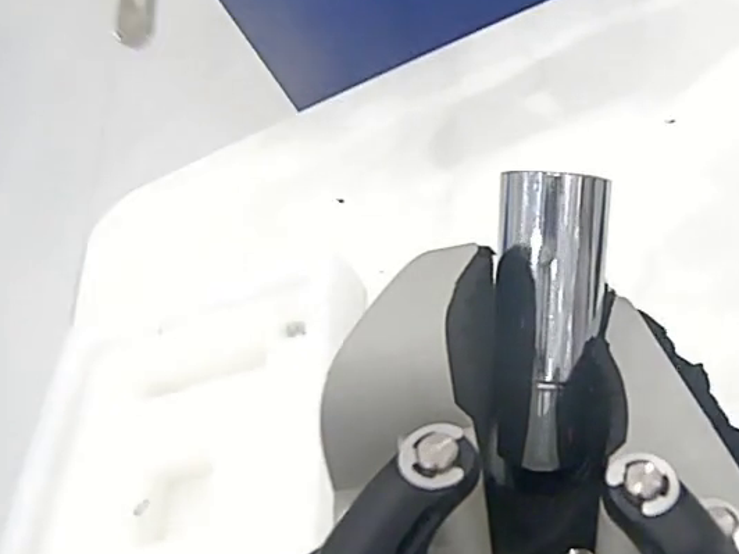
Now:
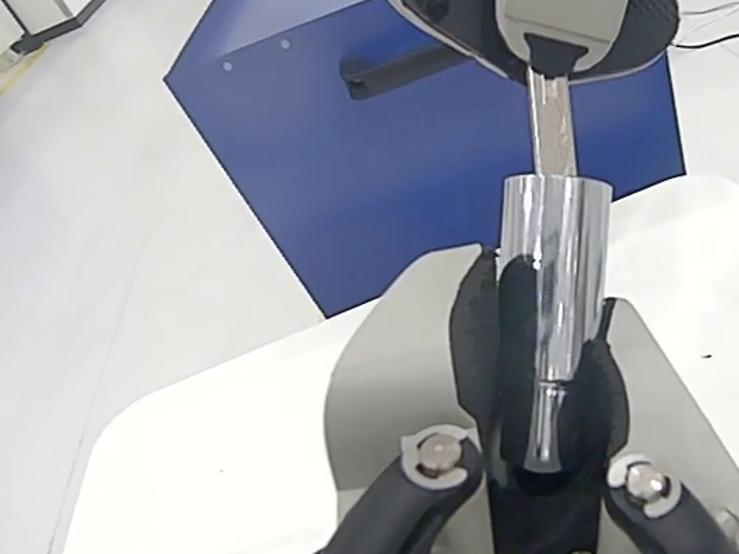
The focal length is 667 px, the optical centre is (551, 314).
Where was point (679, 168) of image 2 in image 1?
out of view
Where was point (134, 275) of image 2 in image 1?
[108, 116]
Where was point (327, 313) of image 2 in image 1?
[300, 107]
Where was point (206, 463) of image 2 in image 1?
[199, 242]
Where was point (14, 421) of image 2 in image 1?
[8, 264]
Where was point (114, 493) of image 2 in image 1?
[115, 275]
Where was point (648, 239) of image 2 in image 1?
[620, 17]
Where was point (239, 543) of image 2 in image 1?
[236, 295]
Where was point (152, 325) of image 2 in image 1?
[133, 165]
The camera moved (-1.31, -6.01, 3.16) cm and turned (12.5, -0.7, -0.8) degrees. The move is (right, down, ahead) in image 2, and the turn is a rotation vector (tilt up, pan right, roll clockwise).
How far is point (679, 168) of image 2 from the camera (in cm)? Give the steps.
Match in image 1: out of view, so can't triangulate
Estimated depth ≈ 68.9 cm
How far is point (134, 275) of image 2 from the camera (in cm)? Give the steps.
Match in image 1: (108, 116)
Lens distortion: too large to triangulate
Estimated depth ≈ 206.1 cm
